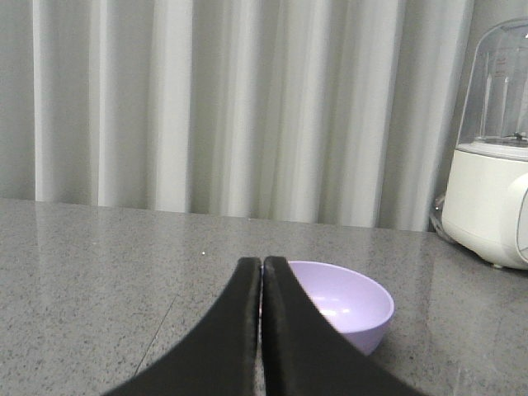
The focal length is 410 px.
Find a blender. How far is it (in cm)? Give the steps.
Pixel: (494, 199)
Opposite edges: (484, 35), (484, 258)
Apparent size = 258 - 35 = 223 px
True size ≈ 35.8 cm
Distance from the camera = focal length * true size / apparent size = 410 * 35.8 / 223 = 65.8 cm
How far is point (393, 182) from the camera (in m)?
0.83
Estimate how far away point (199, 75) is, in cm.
76.9
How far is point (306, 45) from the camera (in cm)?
75.3
